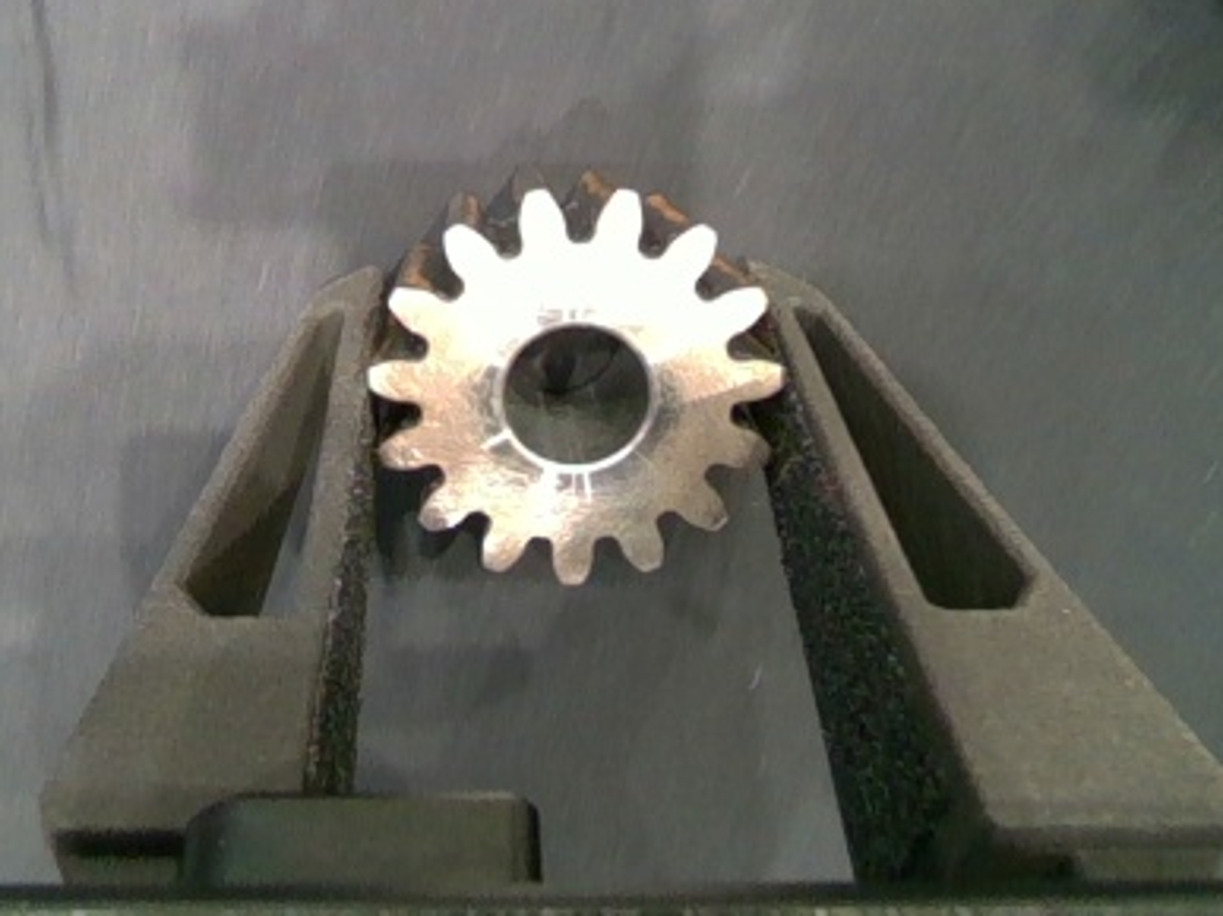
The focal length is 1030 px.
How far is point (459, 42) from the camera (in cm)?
11.6
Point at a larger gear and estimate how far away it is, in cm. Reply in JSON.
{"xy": [557, 301], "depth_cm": 10.1}
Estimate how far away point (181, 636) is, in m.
0.073
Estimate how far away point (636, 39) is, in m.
0.116
